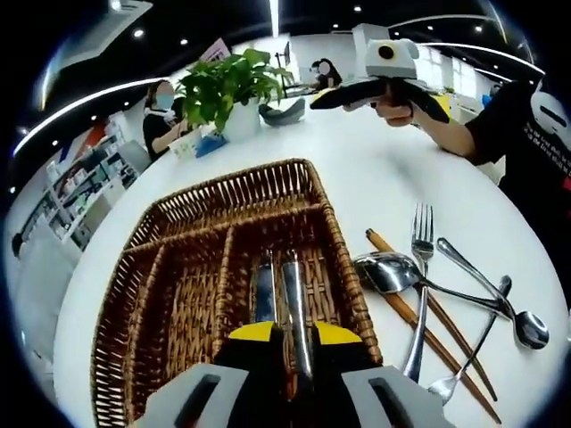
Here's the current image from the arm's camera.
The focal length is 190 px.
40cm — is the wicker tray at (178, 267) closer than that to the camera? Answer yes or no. Yes.
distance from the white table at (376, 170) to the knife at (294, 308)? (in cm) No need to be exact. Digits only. 24
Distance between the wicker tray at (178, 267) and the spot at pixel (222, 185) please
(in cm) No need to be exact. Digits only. 12
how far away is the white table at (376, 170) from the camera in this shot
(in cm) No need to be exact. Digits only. 27
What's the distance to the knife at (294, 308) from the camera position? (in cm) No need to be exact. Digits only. 13
